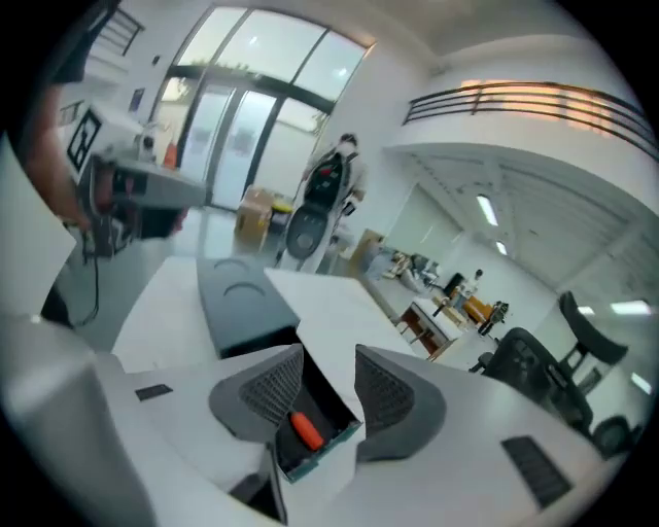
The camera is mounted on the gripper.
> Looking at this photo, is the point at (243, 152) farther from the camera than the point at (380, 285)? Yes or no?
No.
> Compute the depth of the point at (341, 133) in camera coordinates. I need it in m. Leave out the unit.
2.33
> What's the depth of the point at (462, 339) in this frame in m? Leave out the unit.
2.91
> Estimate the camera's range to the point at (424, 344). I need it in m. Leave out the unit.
1.54
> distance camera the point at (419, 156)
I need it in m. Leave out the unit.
2.58
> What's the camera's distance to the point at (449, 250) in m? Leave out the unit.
5.14
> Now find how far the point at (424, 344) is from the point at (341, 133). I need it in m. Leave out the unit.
3.56
